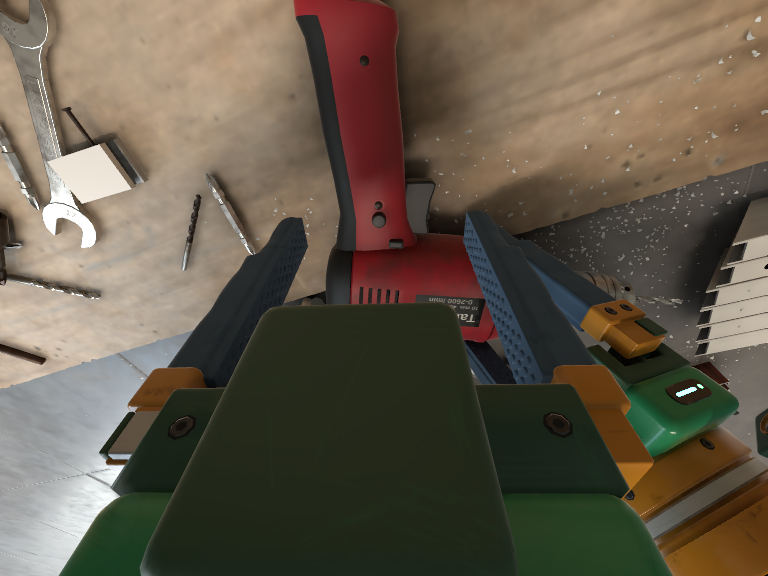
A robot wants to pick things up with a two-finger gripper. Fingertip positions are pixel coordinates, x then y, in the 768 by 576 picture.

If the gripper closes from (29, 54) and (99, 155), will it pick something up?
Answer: No

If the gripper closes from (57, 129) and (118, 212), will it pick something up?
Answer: Yes

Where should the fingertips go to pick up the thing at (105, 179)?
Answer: [[75, 129], [132, 204]]

